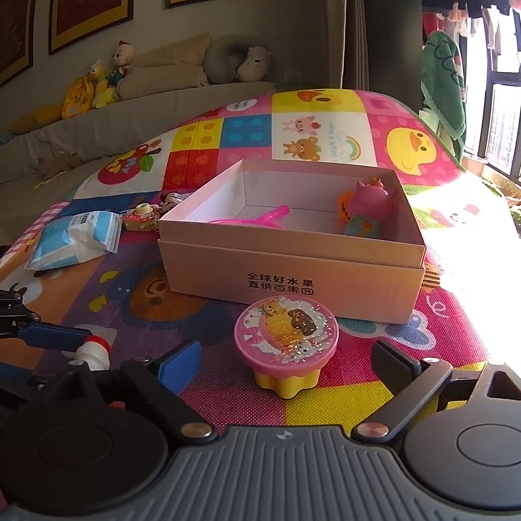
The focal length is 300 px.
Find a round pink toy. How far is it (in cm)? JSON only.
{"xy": [286, 337], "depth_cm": 15.3}
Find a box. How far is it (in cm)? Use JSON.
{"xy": [366, 279], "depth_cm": 19.9}
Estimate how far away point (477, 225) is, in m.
0.385
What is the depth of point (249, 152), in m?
0.526
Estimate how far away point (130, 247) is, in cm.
32.1
